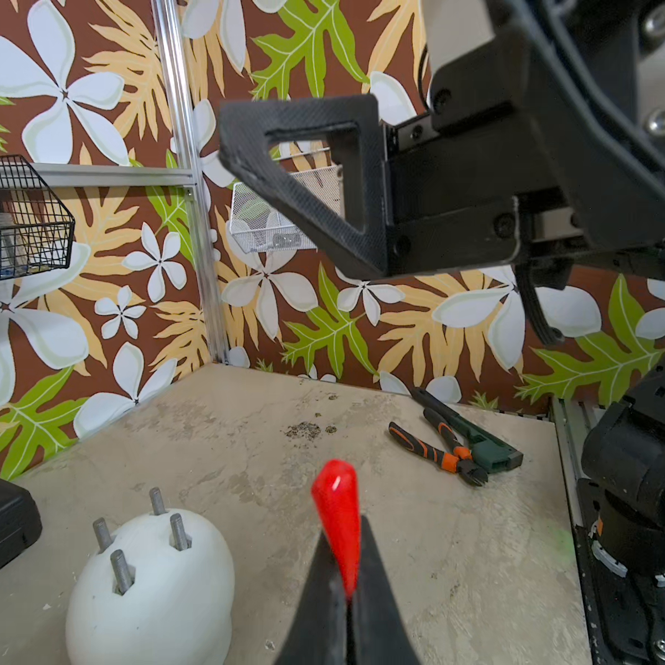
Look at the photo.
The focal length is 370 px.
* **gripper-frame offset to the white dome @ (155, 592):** left: 13cm / down: 18cm / forward: 9cm
